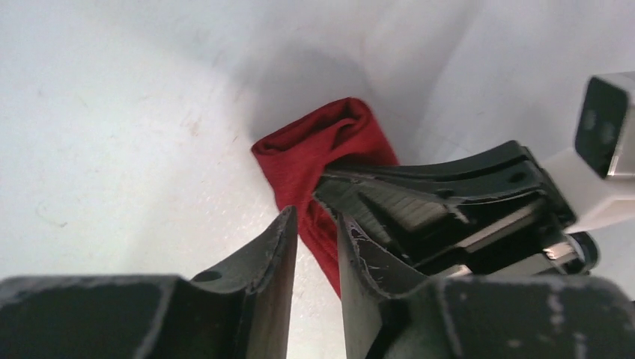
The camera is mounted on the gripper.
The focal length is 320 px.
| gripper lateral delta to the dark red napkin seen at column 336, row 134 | Right: 1.1 cm. |
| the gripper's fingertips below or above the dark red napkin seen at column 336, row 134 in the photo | Below. |
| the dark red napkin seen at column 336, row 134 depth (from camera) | 17.9 cm. |
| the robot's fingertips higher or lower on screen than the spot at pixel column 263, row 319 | Higher. |
